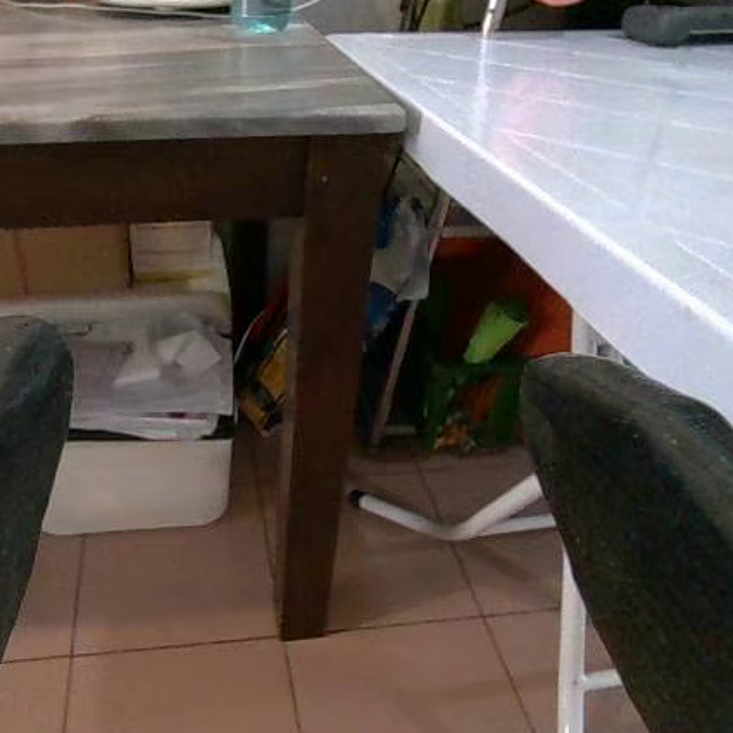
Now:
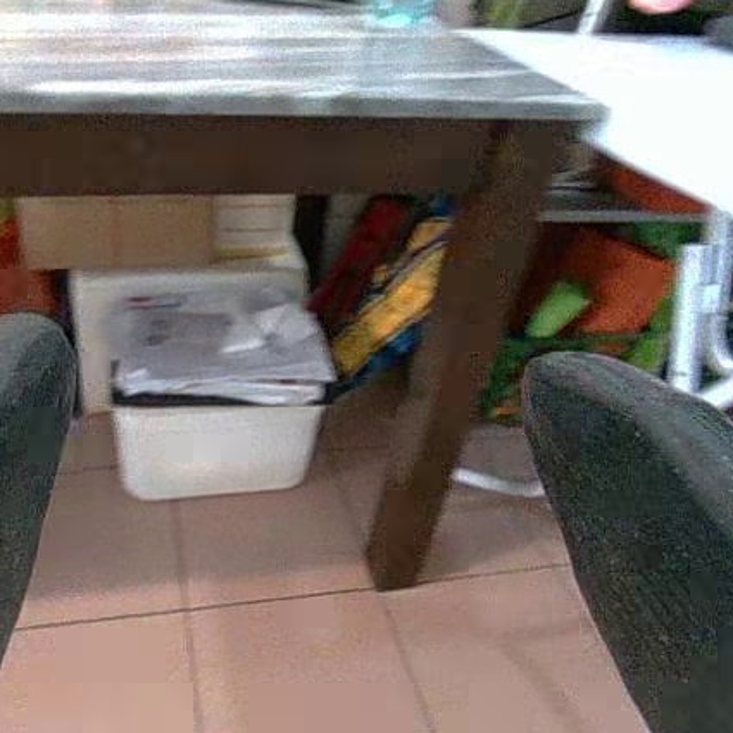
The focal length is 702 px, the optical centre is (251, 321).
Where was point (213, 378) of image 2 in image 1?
[99, 412]
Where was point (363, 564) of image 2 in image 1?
[271, 610]
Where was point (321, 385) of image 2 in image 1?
[214, 418]
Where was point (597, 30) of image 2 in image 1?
[495, 28]
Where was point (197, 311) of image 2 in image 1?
[100, 340]
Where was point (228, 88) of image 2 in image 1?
out of view
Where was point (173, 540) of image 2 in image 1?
[74, 579]
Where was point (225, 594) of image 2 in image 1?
[117, 639]
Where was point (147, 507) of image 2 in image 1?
[53, 544]
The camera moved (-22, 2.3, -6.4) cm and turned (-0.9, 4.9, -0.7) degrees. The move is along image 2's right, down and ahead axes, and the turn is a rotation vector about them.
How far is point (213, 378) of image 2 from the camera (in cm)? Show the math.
Same point in image 1: (99, 412)
Lens distortion: small
Corrected for the turn = (99, 412) rotated by (0.9, -4.9, 0.7) degrees = (34, 400)
Shift in x = 34 - 213 = -179 px
Pixels from centre = 34 - 251 = -217 px
Depth = (focal length * move right - pixels from centre * move ahead) / shift = (702 * (-22) - (-217) * (-6.4)) / (-179) = (-15444 - 1388.8) / (-179) = -16832.8 / (-179) = 94.0 cm
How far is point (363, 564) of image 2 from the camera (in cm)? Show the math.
Same point in image 1: (271, 610)
Lens distortion: small
Corrected for the turn = (271, 610) rotated by (0.9, -4.9, 0.7) degrees = (208, 597)
Shift in x = 208 - 363 = -155 px
Pixels from centre = 208 - 251 = -43 px
Depth = (focal length * move right - pixels from centre * move ahead) / shift = (702 * (-22) - (-43) * (-6.4)) / (-155) = (-15444 - 275.2) / (-155) = -15719.2 / (-155) = 101.4 cm
